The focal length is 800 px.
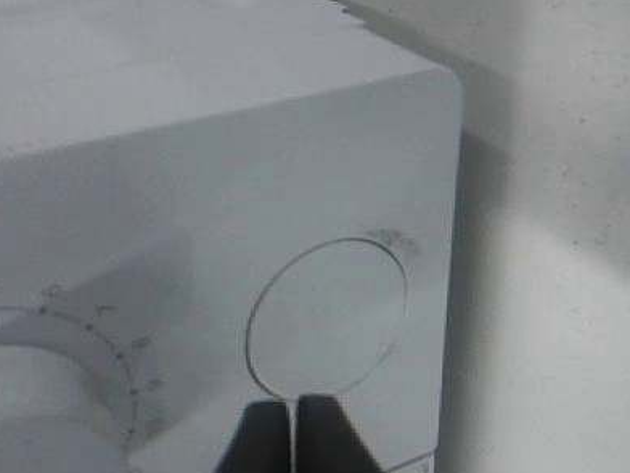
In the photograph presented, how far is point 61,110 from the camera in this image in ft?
0.410

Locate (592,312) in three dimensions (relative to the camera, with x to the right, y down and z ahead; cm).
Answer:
(5.1, 1.4, 15.1)

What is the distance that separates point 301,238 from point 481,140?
5.4cm

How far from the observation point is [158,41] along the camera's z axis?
0.520ft

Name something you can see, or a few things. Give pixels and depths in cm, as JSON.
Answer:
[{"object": "round button", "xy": [330, 319], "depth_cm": 15.0}]

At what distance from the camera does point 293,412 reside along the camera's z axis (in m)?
0.153

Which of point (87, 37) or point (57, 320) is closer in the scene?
point (57, 320)

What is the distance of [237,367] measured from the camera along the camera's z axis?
0.461 ft

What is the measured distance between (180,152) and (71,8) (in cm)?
7.5

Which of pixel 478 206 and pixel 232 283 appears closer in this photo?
pixel 232 283

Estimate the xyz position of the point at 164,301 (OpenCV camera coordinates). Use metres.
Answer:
(-0.024, 0.010, 0.127)

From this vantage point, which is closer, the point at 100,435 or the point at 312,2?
the point at 100,435

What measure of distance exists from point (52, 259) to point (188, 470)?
5.2 centimetres

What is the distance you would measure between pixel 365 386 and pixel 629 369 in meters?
0.049

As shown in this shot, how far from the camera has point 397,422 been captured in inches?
6.83

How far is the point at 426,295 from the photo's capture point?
164 millimetres

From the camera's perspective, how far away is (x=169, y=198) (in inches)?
4.77

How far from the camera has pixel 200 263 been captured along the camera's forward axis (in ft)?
0.418
